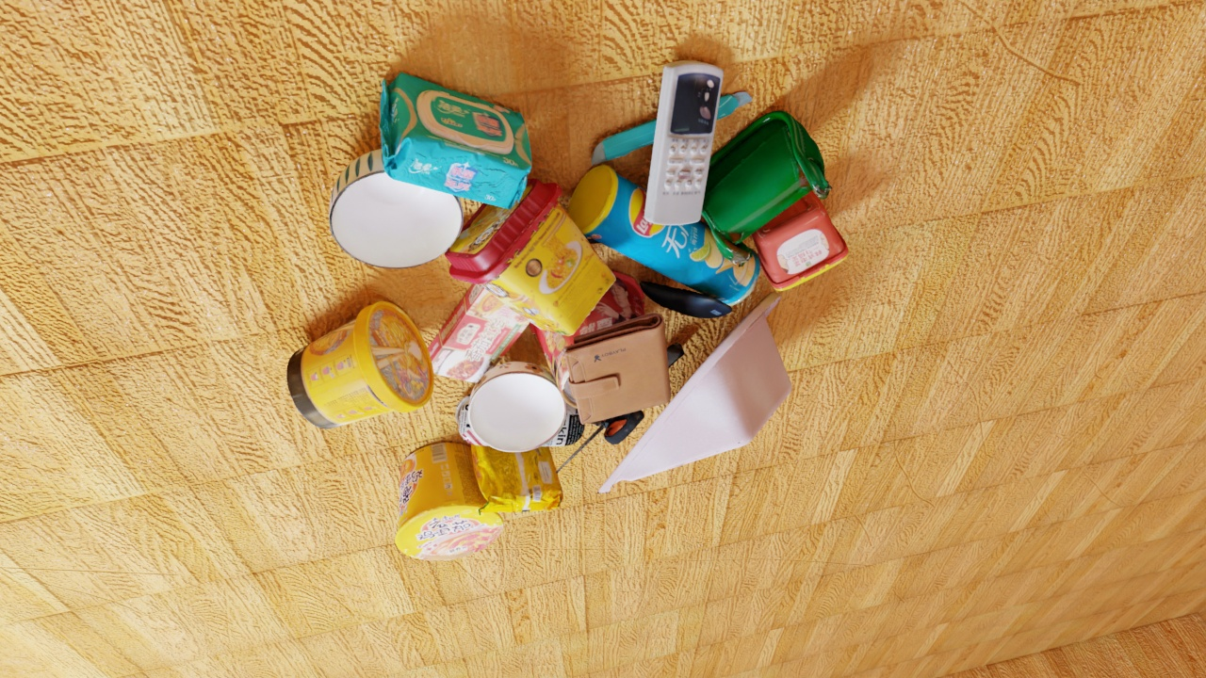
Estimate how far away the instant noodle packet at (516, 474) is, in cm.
110.4
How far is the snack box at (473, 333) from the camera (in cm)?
96.9
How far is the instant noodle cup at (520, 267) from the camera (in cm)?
81.4
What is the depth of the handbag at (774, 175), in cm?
84.2
